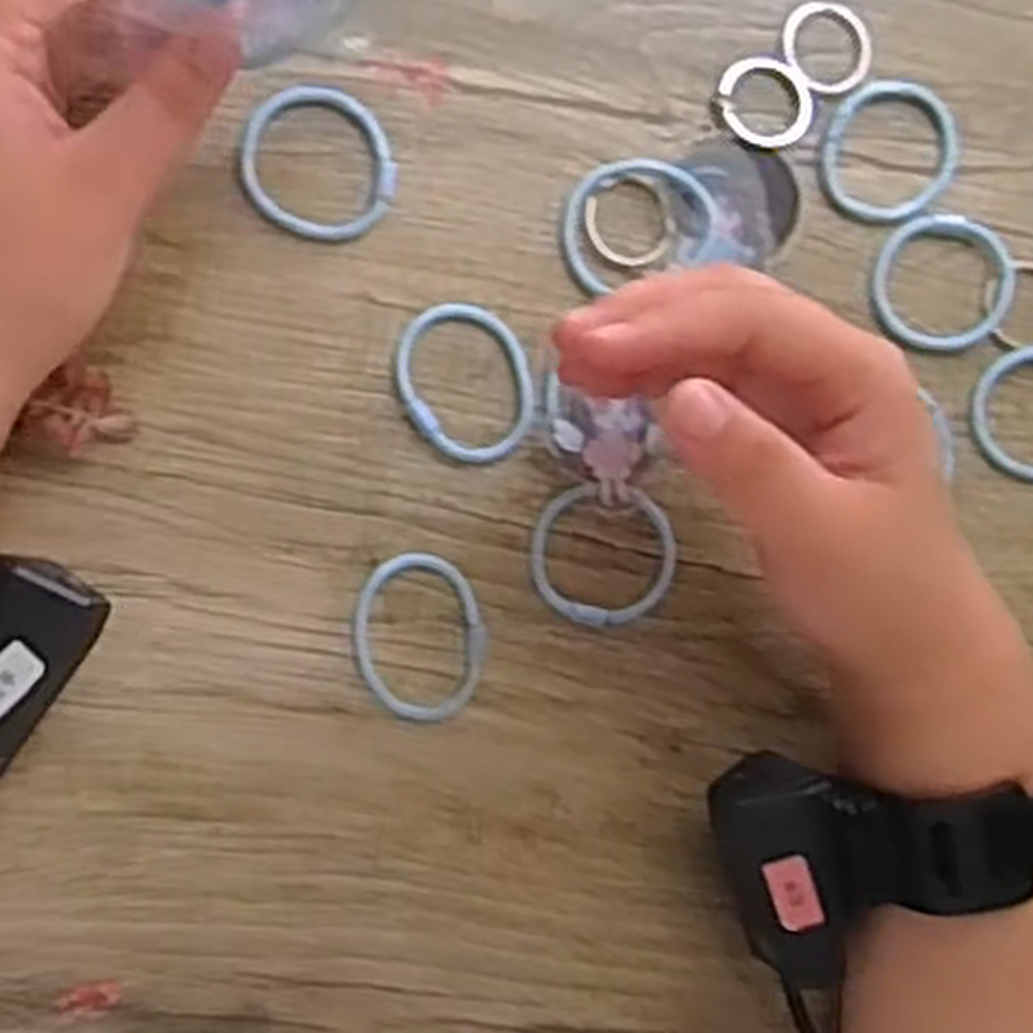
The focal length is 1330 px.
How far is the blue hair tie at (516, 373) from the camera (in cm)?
42.9
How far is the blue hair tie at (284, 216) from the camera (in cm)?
41.9
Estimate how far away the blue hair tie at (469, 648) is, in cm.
43.0
